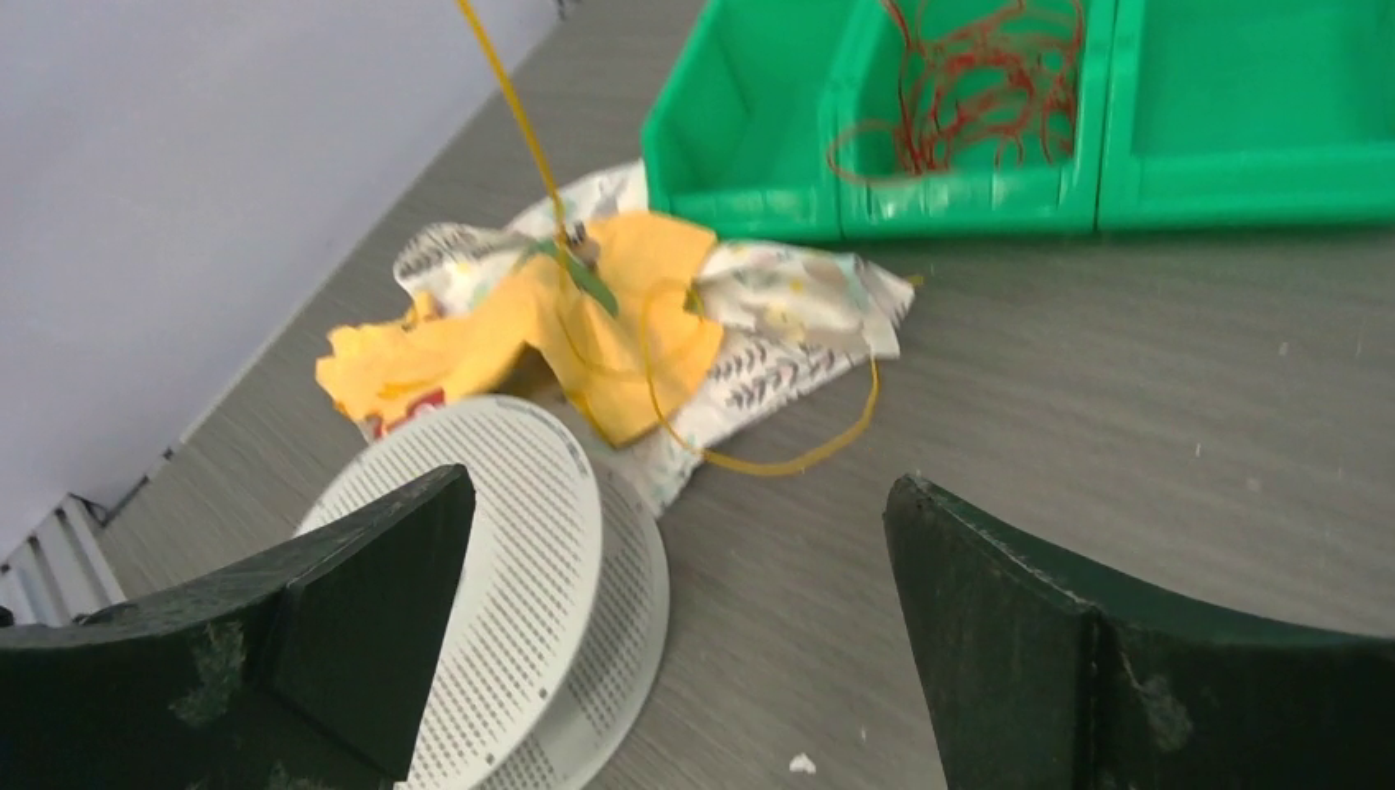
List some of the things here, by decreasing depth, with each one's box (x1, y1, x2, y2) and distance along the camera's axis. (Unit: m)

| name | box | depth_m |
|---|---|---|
| green plastic bin | [642, 0, 875, 242] | 0.499 |
| yellow cloth | [316, 212, 722, 446] | 0.487 |
| red string | [827, 0, 1084, 181] | 0.426 |
| green plastic bin | [1099, 0, 1395, 230] | 0.358 |
| green plastic bin | [837, 0, 1115, 240] | 0.332 |
| white round perforated container | [298, 397, 670, 790] | 0.280 |

